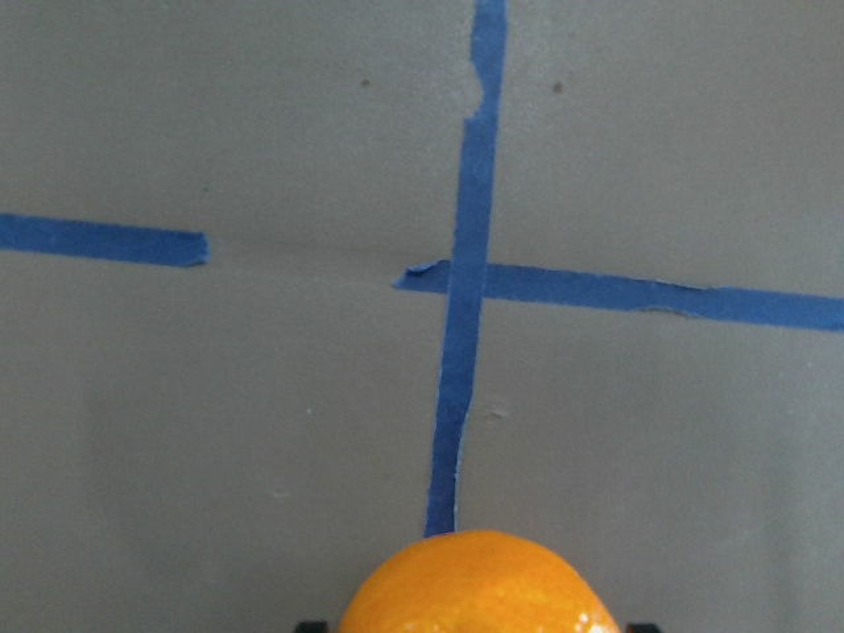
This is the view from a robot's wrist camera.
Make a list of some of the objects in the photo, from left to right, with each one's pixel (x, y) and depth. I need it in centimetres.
- blue tape: [17, 232], 16.4 cm
- blue tape: [474, 211], 17.1 cm
- blue tape: [504, 282], 17.1 cm

